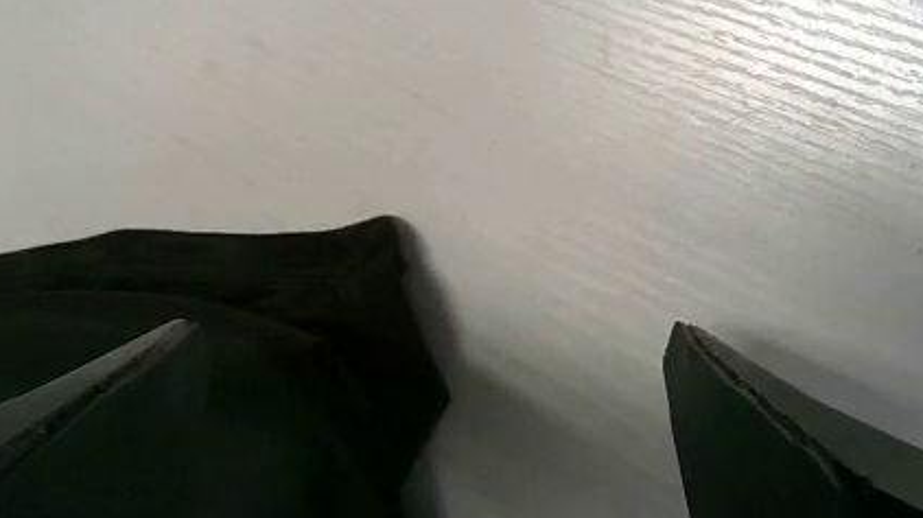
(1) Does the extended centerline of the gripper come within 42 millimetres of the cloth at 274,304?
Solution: no
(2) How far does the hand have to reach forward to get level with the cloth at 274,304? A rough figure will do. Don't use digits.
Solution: forty-two millimetres
